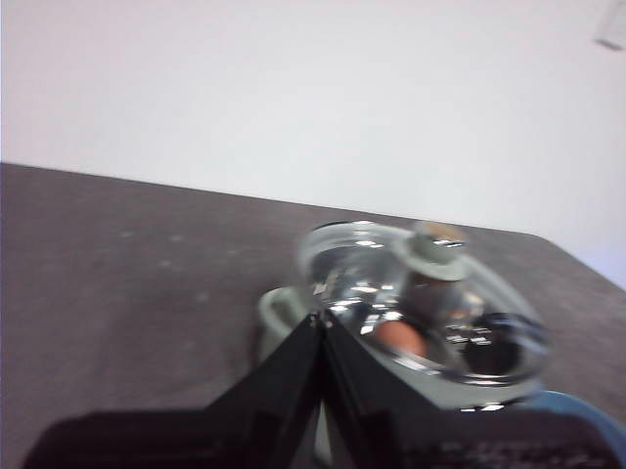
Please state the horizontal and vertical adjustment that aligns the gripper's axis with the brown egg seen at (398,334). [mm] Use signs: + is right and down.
(74, 165)
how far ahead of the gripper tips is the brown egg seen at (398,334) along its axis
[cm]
24.8
